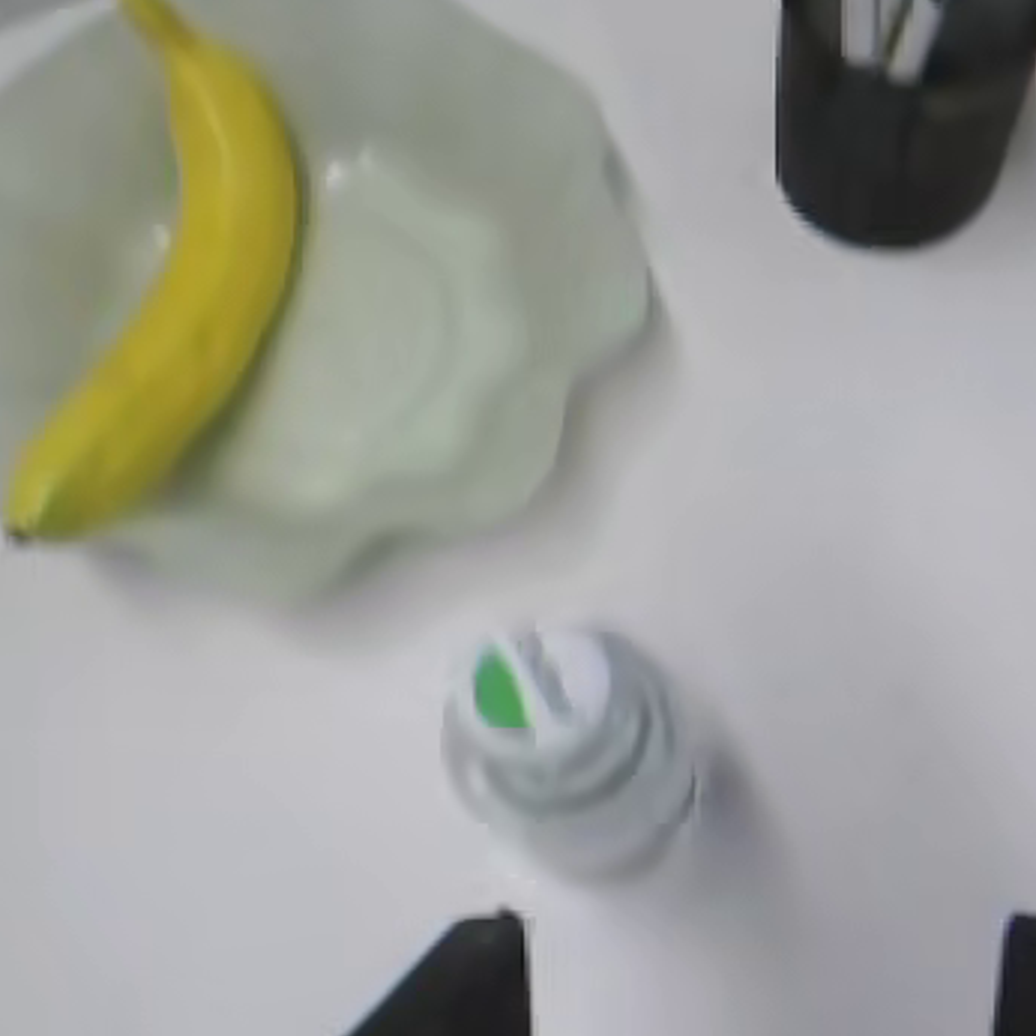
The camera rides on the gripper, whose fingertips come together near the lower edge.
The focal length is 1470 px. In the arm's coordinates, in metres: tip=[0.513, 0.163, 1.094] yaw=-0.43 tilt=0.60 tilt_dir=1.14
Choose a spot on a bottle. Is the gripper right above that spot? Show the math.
Bottle: at (570, 747)
Where the gripper would land: (736, 978)
Error right in the image ≈ -0.033 m
Error up in the image ≈ 0.045 m
Image right, in the arm's axes = (cos(yaw), sin(yaw)) = (cos(-0.43), sin(-0.43)) = (0.909, -0.417)
Image up, in the arm's axes = (-sin(yaw), cos(yaw)) = (0.417, 0.909)
Move = error right × image right + error up × image up = -0.033 × (0.909, -0.417) + 0.045 × (0.417, 0.909) = (-0.011, 0.055) m
Goal = tip + move = (0.513, 0.163) + (-0.011, 0.055) = (0.502, 0.218) m
Distance to move = √((-0.011)² + 0.055²) = 0.056 m
Lined up (within 0.02 m)? 0.056 ≥ 0.02, so no
